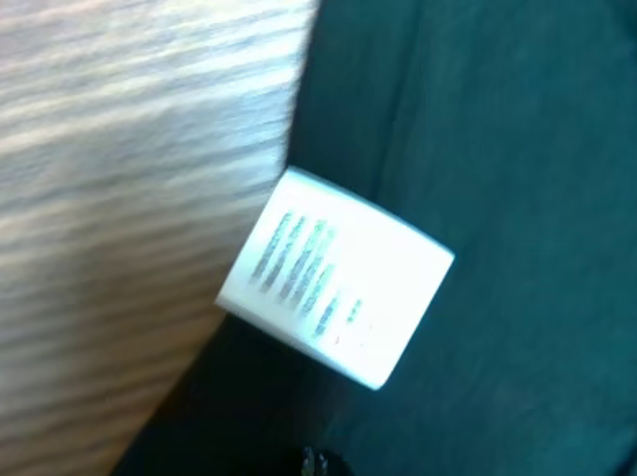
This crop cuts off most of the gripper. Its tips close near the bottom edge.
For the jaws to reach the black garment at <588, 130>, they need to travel 5.6 centimetres to the right, 5.4 centimetres up and 4.0 centimetres forward.
